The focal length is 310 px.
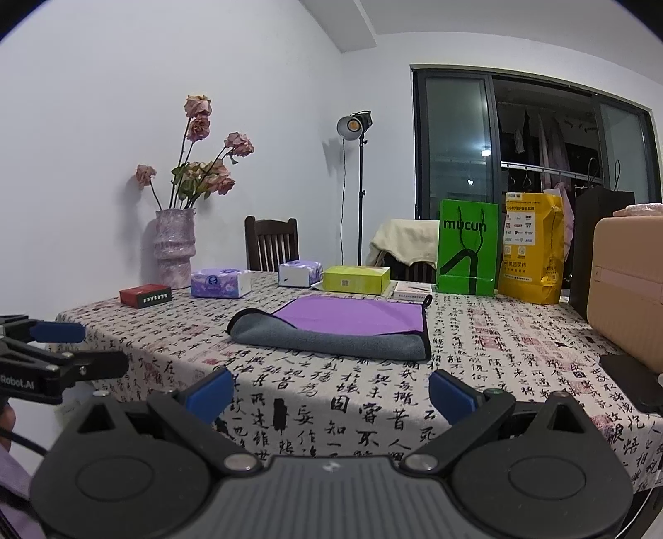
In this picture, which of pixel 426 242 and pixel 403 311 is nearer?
pixel 403 311

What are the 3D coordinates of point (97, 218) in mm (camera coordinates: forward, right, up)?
(633, -639, 217)

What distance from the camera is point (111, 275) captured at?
2.324 feet

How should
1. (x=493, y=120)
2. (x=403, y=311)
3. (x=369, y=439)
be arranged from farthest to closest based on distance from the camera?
(x=493, y=120) → (x=403, y=311) → (x=369, y=439)

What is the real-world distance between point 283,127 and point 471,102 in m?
1.558

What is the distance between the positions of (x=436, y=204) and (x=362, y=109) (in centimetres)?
95.8

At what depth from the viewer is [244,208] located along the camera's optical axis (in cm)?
127.9

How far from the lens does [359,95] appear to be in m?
2.077

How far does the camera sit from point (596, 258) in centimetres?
44.7

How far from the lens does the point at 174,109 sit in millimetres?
798

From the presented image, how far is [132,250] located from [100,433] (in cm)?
91.7

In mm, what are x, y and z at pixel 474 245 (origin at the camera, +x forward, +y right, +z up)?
(790, 394, 147)

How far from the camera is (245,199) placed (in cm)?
126.5

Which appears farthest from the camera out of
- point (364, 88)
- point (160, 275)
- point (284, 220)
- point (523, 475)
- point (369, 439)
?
point (364, 88)

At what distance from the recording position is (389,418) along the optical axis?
0.272m

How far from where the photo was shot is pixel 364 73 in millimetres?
2022

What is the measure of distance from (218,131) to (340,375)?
3.668 feet

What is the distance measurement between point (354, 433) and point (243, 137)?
84.7 centimetres

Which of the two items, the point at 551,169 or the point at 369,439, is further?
the point at 551,169

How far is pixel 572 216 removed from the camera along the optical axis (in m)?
2.100

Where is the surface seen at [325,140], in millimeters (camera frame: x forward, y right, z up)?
(1974, -58, 1110)

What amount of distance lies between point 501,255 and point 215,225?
1.015m

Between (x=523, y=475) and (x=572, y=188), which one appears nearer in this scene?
(x=523, y=475)
